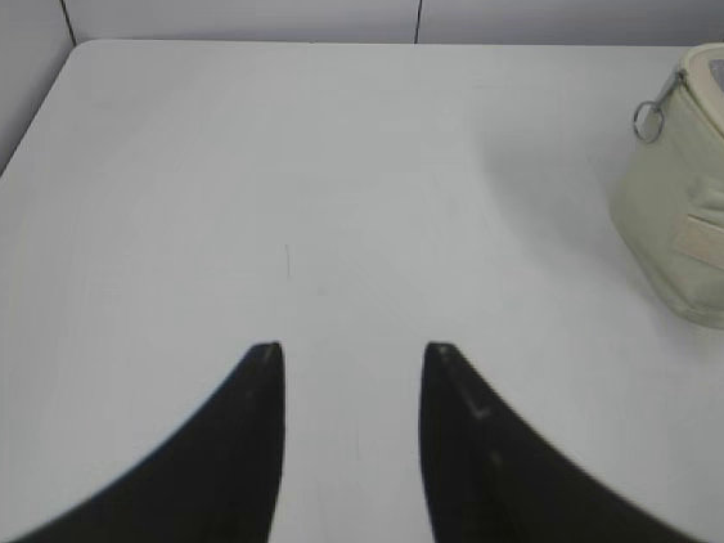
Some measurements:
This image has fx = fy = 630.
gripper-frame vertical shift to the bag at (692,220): Down 5 centimetres
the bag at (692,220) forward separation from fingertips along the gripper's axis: 23 centimetres
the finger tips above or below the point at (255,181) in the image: Below
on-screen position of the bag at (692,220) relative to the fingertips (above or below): Above
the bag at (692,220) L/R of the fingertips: Right
